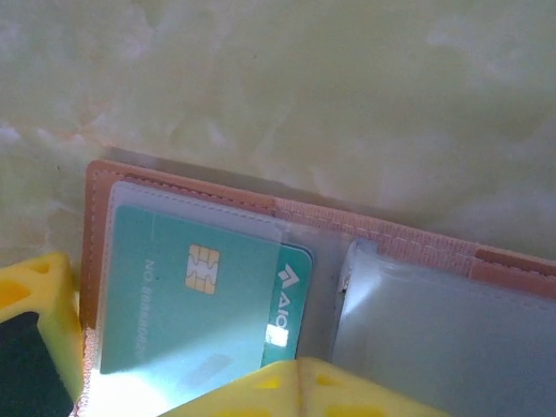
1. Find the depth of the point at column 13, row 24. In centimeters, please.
Close to 13.6 cm.
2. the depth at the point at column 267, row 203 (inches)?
Roughly 4.0 in.
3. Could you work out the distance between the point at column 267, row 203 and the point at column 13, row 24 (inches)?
approx 4.2 in
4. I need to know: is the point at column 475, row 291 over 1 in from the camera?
yes
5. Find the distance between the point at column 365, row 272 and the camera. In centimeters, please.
Roughly 8.6 cm.
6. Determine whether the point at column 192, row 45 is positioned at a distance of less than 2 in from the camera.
no
